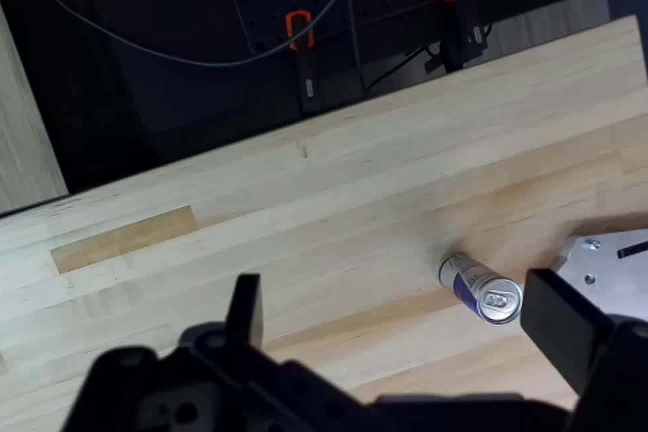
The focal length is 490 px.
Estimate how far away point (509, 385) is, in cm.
70.0
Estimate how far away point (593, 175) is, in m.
0.647
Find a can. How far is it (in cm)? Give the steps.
Pixel: (479, 288)
Edge pixels: (468, 307), (490, 269)
Apparent size = sqrt((490 - 468)**2 + (307 - 269)**2) = 44 px
Actual size ~ 5.1 cm
Depth = focal length * actual size / apparent size = 490 * 5.1 / 44 = 56.8 cm
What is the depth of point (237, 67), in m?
0.699
